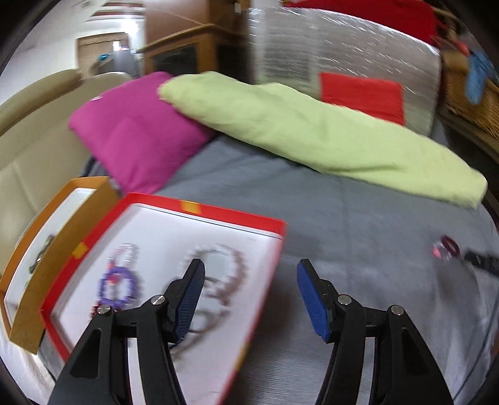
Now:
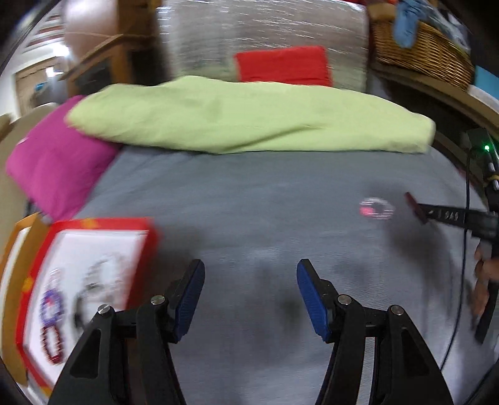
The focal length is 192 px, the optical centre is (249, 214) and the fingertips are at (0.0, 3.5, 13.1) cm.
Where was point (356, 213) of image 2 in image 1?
[430, 252]
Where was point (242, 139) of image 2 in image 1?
[346, 165]
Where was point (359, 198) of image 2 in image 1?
[432, 240]
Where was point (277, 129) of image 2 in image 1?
[372, 163]
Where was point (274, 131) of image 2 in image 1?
[370, 164]
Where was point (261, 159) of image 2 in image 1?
[358, 188]
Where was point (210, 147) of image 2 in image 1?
[314, 164]
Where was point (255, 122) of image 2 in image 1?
[358, 152]
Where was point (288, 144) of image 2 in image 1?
[380, 179]
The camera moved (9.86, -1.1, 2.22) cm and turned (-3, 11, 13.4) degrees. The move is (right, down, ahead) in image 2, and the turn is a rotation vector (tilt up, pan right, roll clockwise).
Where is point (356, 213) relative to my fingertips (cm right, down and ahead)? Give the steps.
In image 1: (430, 252)
Lens distortion: too large to triangulate
Depth ≈ 21.2 cm
Right of the camera ≈ 13.4 cm
Down from the camera ≈ -0.1 cm
Offset = (right, down, depth) − fingertips = (13.4, -0.1, 21.2) − (0.0, 3.5, 13.1) = (13.4, -3.6, 8.1) cm
Between the fingers? no
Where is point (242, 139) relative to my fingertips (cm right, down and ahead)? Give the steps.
In image 1: (346, 165)
Lens distortion: too large to triangulate
Depth ≈ 31.7 cm
Right of the camera ≈ -1.1 cm
Down from the camera ≈ -13.0 cm
Offset = (right, down, depth) − fingertips = (-1.1, -13.0, 31.7) − (0.0, 3.5, 13.1) = (-1.1, -16.5, 18.6) cm
Between the fingers? no
